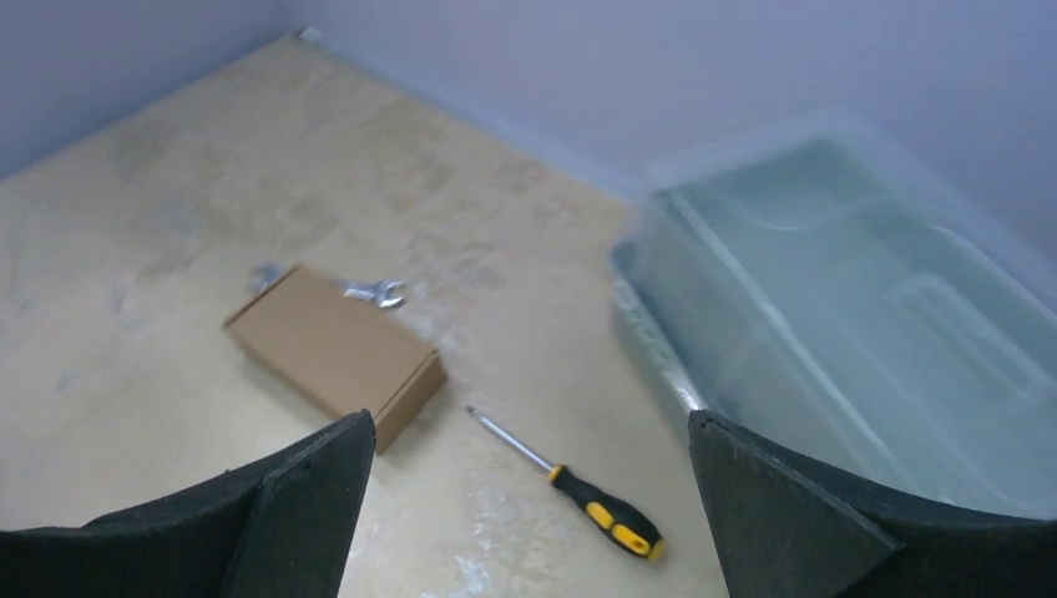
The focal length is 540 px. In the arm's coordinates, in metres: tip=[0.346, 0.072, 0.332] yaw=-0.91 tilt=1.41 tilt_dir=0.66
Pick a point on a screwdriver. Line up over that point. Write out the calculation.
Screwdriver: at (626, 526)
Where the gripper would land: (531, 577)
Gap right in the image ≈ 0.072 m
Gap up in the image ≈ 0.031 m
Image right, in the arm's axes = (cos(yaw), sin(yaw)) = (cos(-0.91), sin(-0.91)) = (0.614, -0.790)
Image up, in the arm's axes = (-sin(yaw), cos(yaw)) = (0.790, 0.614)
Move = gap right × image right + gap up × image up = 0.072 × (0.614, -0.790) + 0.031 × (0.790, 0.614) = (0.069, -0.038) m
Target = tip + move = (0.346, 0.072) + (0.069, -0.038) = (0.415, 0.034) m
Length of the move = √(0.069² + (-0.038)²) = 0.079 m
Lined up to begin with (within 0.02 m)? 0.079 ≥ 0.02, so no
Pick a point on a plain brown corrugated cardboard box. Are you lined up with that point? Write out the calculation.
Plain brown corrugated cardboard box: at (328, 341)
Where the gripper would land: (531, 577)
Gap right in the image ≈ -0.179 m
Gap up in the image ≈ 0.182 m
Image right, in the arm's axes = (cos(yaw), sin(yaw)) = (cos(-0.91), sin(-0.91)) = (0.614, -0.790)
Image up, in the arm's axes = (-sin(yaw), cos(yaw)) = (0.790, 0.614)
Move = gap right × image right + gap up × image up = -0.179 × (0.614, -0.790) + 0.182 × (0.790, 0.614) = (0.034, 0.253) m
Target = tip + move = (0.346, 0.072) + (0.034, 0.253) = (0.380, 0.325) m
Length of the move = √(0.034² + 0.253²) = 0.255 m
Lined up (within 0.02 m)? 0.255 ≥ 0.02, so no
